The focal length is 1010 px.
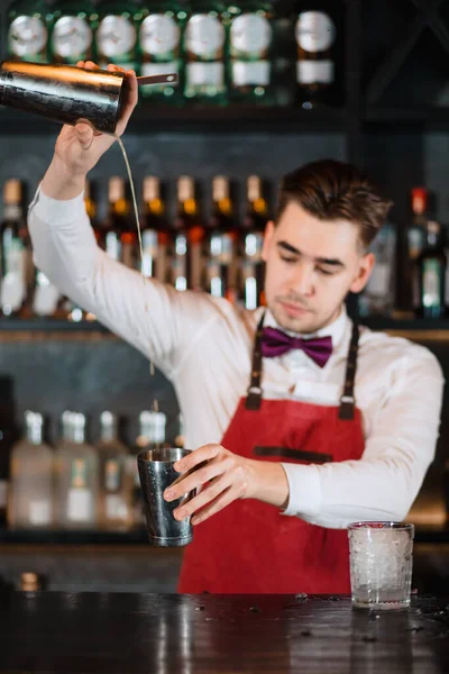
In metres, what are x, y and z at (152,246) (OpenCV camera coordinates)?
(-0.19, -0.24, 2.66)

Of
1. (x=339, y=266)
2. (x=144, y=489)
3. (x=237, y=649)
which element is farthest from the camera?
(x=339, y=266)

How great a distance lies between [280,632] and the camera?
117cm

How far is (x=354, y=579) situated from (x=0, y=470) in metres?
1.62

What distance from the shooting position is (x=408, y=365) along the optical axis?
1964mm

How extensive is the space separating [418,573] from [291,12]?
151 centimetres

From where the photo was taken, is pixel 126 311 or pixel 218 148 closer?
pixel 126 311

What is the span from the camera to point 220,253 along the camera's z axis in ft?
8.70

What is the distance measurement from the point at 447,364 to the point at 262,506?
1.11 m

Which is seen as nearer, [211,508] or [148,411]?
[211,508]

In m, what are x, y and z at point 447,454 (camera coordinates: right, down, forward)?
(0.61, 0.32, 2.79)

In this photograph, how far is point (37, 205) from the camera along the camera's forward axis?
175cm

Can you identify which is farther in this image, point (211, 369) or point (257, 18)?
point (257, 18)

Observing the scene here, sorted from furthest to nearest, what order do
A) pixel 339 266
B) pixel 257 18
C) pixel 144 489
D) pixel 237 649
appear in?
pixel 257 18, pixel 339 266, pixel 144 489, pixel 237 649

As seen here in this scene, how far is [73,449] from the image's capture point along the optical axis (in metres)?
2.68

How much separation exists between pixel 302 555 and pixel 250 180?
1.18 meters

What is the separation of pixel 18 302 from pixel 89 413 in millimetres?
387

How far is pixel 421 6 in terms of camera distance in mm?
2561

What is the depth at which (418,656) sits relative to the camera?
3.54 feet

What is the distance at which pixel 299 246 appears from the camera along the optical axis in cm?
191

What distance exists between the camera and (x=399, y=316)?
8.57 feet

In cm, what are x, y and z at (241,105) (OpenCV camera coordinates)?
(4, -58, 253)
